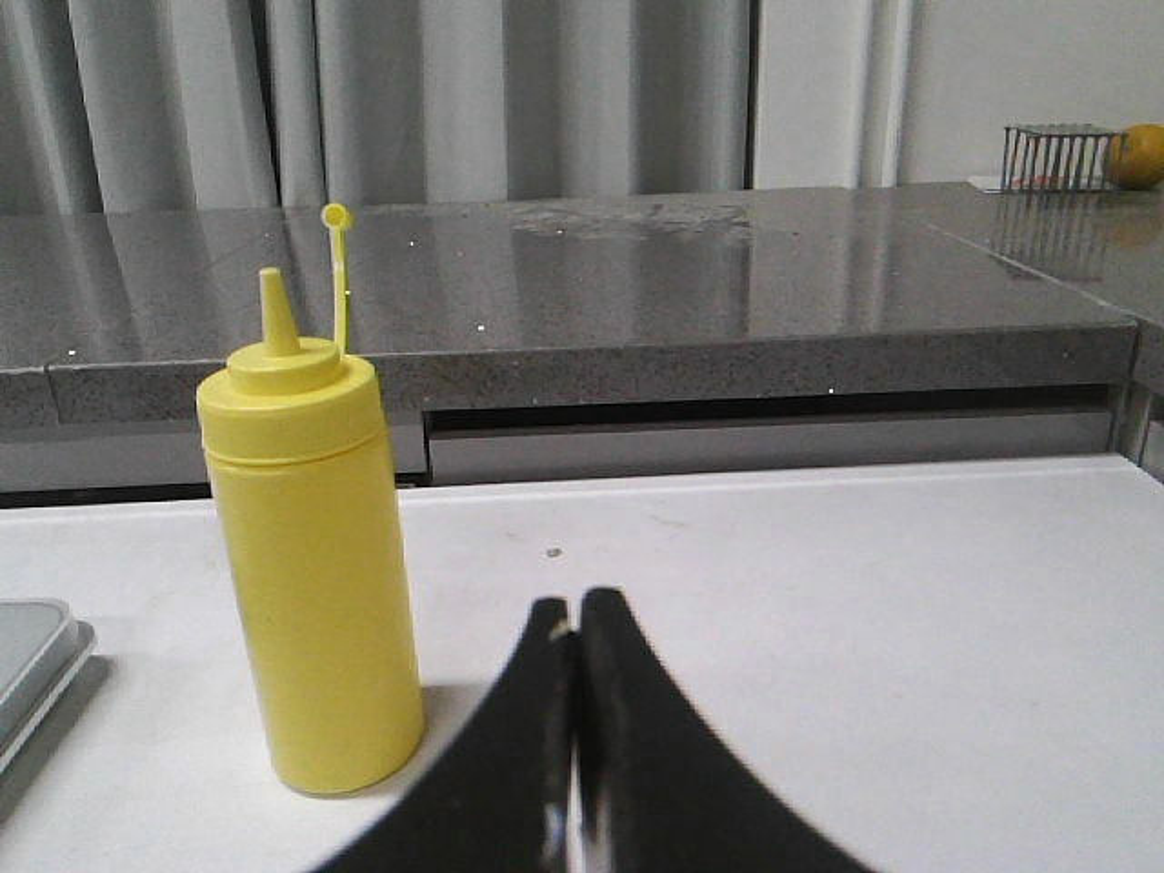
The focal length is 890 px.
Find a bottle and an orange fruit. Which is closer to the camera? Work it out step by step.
Bottle: pixel (293, 419), depth ≈ 29.7 cm
Orange fruit: pixel (1133, 159), depth ≈ 100.5 cm
Comparison: 29.7 < 100.5
Answer: bottle
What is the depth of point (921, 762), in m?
0.360
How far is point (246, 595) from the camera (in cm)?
32.5
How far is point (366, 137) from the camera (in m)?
1.121
